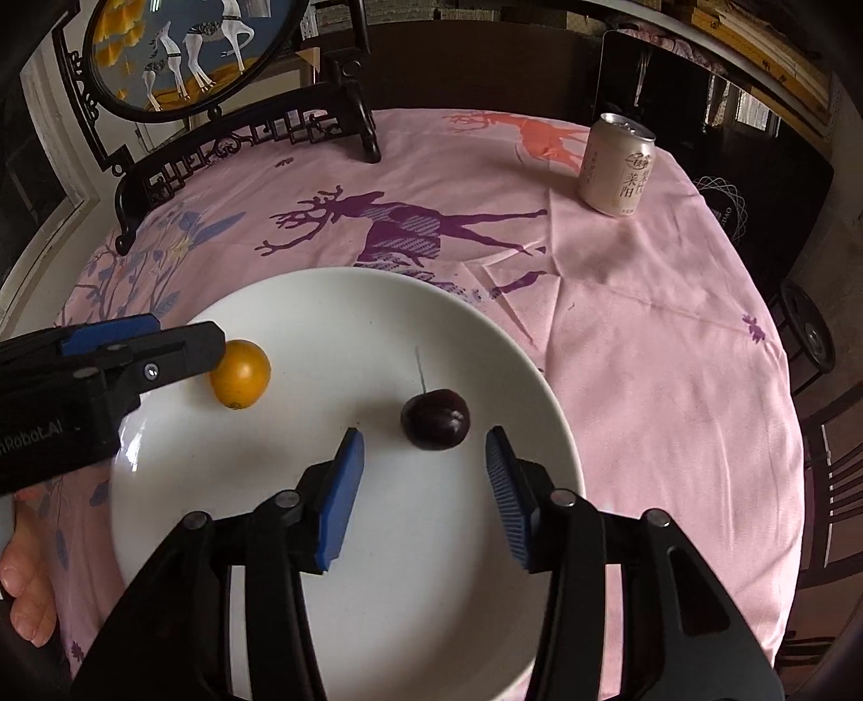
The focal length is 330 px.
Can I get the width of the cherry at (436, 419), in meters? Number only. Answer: 0.031
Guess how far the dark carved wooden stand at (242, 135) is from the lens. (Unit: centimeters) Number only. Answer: 31.2
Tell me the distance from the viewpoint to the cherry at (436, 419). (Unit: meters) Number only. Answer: 0.139
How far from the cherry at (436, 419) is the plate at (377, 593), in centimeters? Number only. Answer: 8.8
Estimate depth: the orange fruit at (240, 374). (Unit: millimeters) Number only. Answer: 144
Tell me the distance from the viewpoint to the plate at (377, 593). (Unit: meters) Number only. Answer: 0.122
